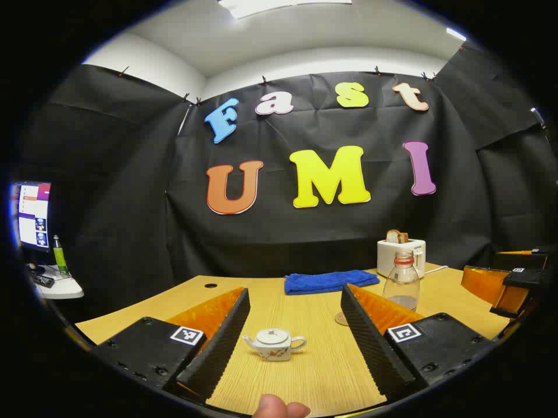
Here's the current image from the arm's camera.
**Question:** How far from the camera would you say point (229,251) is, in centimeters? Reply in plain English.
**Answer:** The estimated depth of point (229,251) from the camera is 85 cm.

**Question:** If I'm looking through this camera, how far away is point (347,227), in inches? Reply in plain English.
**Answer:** From the viewpoint of this photo, point (347,227) is 30 in away.

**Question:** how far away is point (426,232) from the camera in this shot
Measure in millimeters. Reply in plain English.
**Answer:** In this image, the depth of point (426,232) is roughly 674 mm.

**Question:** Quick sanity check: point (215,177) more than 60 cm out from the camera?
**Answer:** Yep.

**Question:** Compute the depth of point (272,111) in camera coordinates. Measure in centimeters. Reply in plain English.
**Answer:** Seen from the camera, point (272,111) lies at a depth of 96 cm.

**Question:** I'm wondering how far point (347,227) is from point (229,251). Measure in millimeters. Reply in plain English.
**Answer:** The distance from point (229,251) to point (347,227) is 558 mm.

